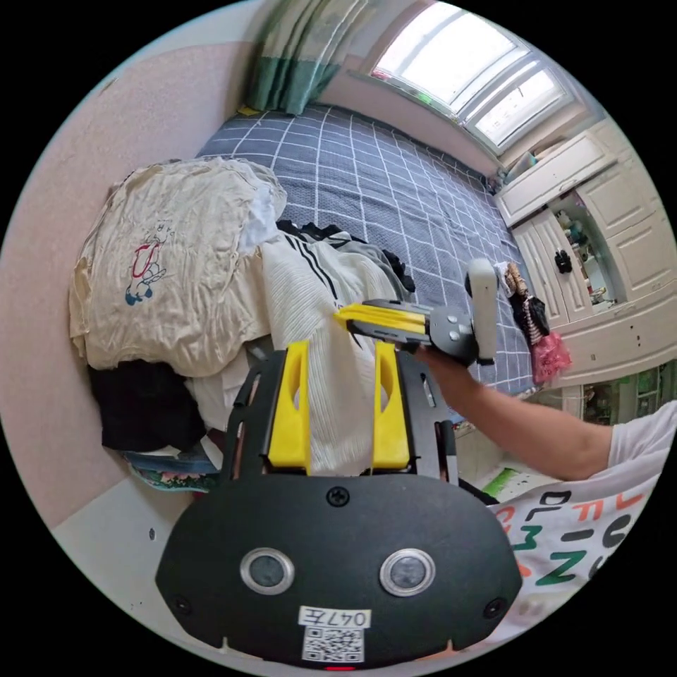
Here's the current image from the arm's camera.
The grey checked bed @ x=395, y=190 is how far from the camera? I need it in millimeters. Tell me briefly.
Somewhere near 813 millimeters.
What depth does the camera see point x=185, y=332 at? I need it in millimeters. Tell me briefly.
Approximately 284 millimeters.
Report the depth value at point x=515, y=369. I need it in millimeters. Tell me briefly.
Looks like 973 millimeters.
